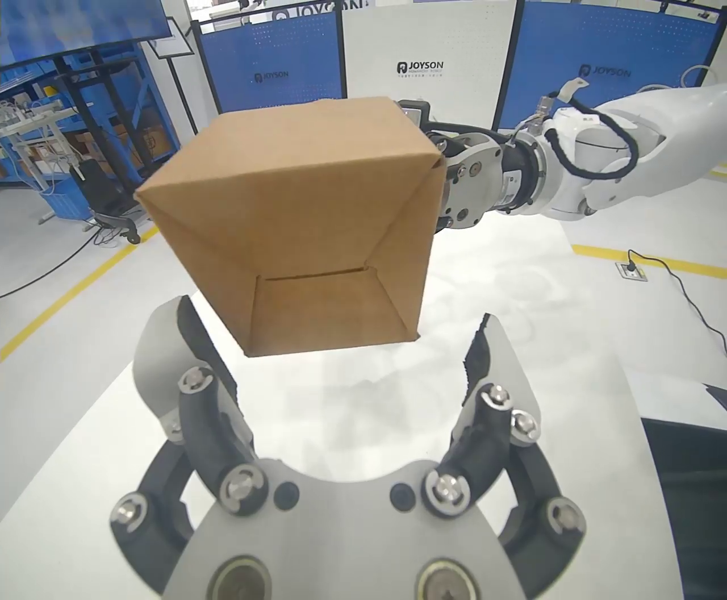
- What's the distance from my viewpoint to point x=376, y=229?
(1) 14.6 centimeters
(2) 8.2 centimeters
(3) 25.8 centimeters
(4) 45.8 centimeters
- 2
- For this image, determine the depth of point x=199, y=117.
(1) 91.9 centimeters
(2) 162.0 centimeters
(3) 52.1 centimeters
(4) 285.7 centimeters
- 4
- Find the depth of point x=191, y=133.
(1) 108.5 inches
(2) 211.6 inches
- 1
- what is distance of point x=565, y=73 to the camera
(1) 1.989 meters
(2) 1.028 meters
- 1
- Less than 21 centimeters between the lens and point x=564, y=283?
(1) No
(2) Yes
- 1
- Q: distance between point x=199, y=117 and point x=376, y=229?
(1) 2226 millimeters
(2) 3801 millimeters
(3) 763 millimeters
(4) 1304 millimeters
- 2
